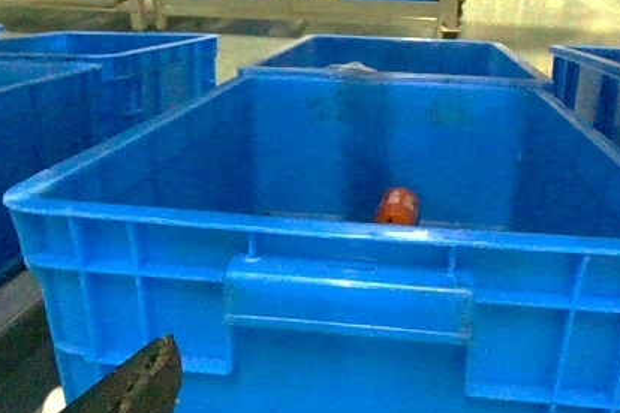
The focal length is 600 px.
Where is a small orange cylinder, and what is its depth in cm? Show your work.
Position in the image: (399, 205)
Edges: (379, 204), (418, 207)
Size in pixels = √((418 - 379)² + (207 - 204)²) = 39 px
Physical size ≈ 4.2 cm
Depth = focal length × physical size / size in pixels = 600 × 4.2 / 39 = 64.6 cm
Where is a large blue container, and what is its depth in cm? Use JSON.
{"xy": [476, 358], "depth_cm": 27.4}
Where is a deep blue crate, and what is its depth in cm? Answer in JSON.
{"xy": [616, 89], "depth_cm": 74.8}
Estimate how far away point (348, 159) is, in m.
0.68
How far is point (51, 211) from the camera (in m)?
0.26
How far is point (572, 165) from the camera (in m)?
0.47
